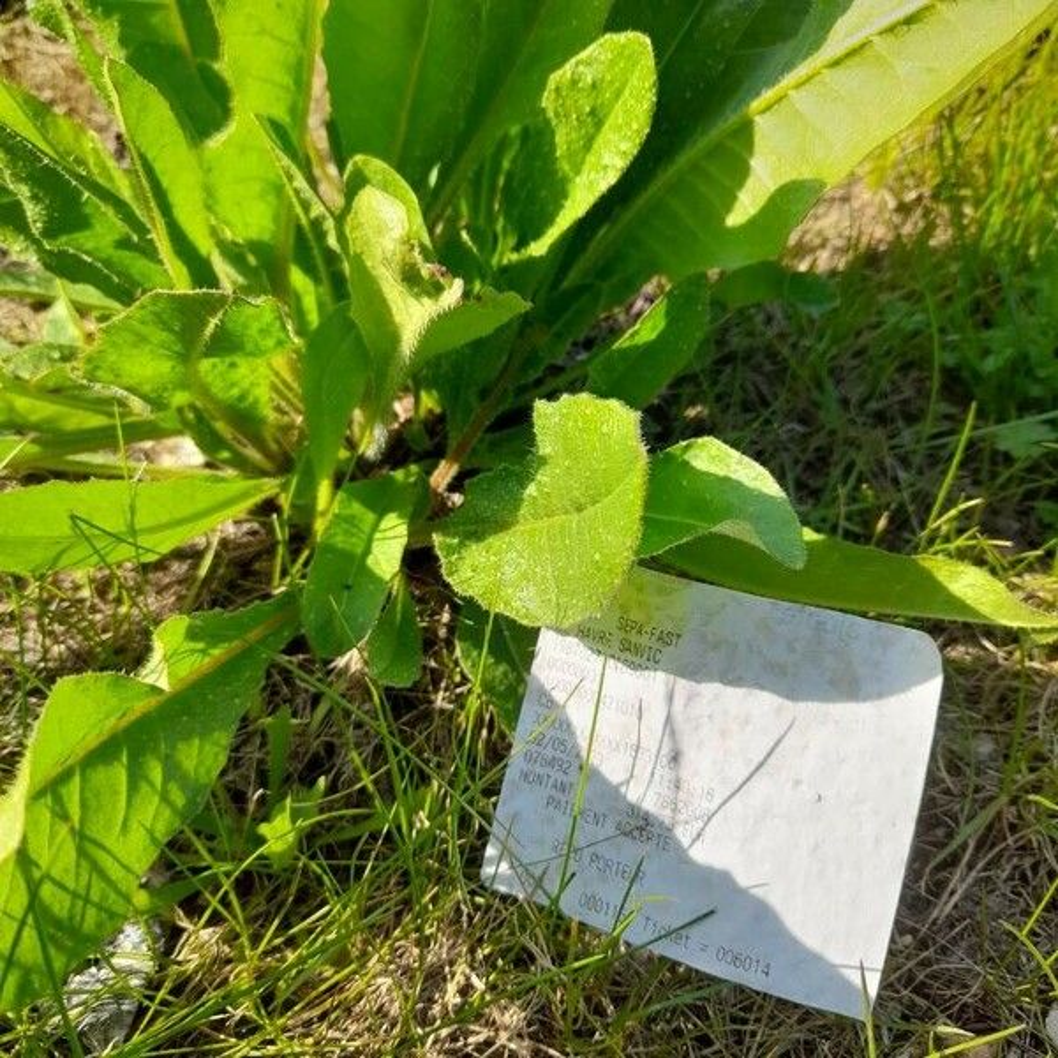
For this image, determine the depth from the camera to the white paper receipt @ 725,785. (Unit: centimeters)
28.9 centimeters
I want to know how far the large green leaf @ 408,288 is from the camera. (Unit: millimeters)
266 millimeters
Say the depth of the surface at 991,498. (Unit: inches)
13.6 inches
